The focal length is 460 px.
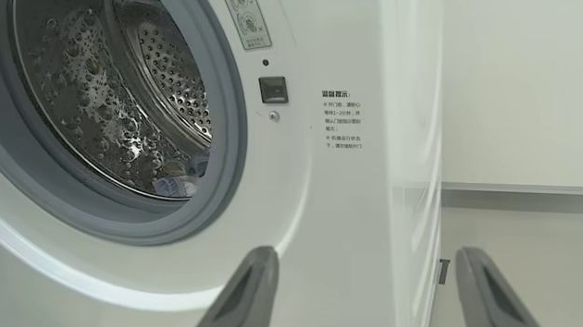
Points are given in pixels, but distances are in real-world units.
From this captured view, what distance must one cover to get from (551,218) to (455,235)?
0.252 meters

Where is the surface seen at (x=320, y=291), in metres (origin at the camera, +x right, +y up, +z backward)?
(0.030, -0.130, -0.450)

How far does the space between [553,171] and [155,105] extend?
0.870 metres

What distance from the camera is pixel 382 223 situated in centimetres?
39.5

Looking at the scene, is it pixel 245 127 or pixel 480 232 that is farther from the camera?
pixel 480 232

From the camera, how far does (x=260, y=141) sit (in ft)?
1.416

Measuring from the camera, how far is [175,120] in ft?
3.057

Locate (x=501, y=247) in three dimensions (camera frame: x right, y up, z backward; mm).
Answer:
(479, -184, -966)

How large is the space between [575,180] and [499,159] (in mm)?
180

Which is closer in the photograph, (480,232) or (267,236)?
(267,236)

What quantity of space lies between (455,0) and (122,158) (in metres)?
0.689

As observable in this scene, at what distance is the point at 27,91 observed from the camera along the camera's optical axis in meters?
0.627

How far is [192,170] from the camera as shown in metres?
0.728

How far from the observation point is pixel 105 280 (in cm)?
57.9

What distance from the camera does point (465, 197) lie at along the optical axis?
1.206 metres

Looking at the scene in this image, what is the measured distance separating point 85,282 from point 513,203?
1.027 m

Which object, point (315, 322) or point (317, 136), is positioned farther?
point (315, 322)

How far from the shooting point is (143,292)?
1.843 feet

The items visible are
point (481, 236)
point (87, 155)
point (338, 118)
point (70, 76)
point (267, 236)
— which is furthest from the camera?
point (481, 236)

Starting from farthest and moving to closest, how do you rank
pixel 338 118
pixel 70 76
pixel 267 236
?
pixel 70 76 > pixel 267 236 > pixel 338 118

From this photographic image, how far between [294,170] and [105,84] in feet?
1.995

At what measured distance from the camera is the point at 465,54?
37.84 inches

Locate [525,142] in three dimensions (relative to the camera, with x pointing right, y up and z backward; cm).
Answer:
(52.4, 5.3, -97.9)
